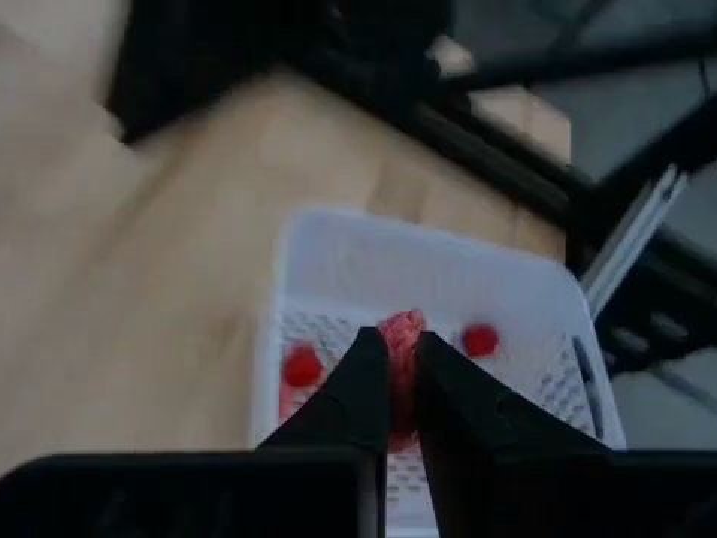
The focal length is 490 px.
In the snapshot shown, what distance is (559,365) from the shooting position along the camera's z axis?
30.8 cm

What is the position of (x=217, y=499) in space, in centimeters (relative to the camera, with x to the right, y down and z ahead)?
(-1.0, 1.7, 3.5)

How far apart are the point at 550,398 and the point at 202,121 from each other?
0.317 meters

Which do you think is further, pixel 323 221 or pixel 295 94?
pixel 295 94

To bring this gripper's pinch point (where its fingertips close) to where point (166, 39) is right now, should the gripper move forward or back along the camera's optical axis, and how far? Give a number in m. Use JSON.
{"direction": "forward", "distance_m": 0.055}

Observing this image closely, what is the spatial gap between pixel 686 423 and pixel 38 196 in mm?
1979

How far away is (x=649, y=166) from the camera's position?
0.406 meters

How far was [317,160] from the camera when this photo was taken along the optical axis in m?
0.402

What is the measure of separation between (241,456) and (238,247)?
0.998 feet

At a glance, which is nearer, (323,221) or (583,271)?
(323,221)

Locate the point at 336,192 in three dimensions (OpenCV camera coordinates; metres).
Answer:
(-0.018, -0.062, 0.394)

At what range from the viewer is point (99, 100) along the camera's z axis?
339mm

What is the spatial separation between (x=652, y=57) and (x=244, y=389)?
357 millimetres

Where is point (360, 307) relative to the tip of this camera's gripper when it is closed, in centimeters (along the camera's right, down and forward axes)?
(-0.8, 0.4, 20.2)

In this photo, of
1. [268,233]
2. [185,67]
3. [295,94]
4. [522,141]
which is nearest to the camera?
[185,67]

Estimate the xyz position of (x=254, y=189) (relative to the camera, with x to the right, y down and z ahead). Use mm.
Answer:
(-77, -59, 359)

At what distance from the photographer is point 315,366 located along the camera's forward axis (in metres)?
0.288

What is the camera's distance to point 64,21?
36.2 cm

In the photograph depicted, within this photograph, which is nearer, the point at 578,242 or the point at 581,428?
the point at 581,428

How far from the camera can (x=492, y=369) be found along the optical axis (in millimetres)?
337

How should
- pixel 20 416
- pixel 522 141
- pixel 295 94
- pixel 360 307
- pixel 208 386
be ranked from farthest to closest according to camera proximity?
pixel 522 141
pixel 295 94
pixel 360 307
pixel 208 386
pixel 20 416

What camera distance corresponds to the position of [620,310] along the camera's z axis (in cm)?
51.3

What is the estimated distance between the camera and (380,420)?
0.066 meters

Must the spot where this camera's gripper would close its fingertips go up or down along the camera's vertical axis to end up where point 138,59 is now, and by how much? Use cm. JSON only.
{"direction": "up", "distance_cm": 10.5}

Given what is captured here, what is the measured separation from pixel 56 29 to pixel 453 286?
1.135 feet

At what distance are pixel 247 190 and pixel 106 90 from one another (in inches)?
6.29

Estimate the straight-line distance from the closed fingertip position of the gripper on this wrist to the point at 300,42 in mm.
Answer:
128
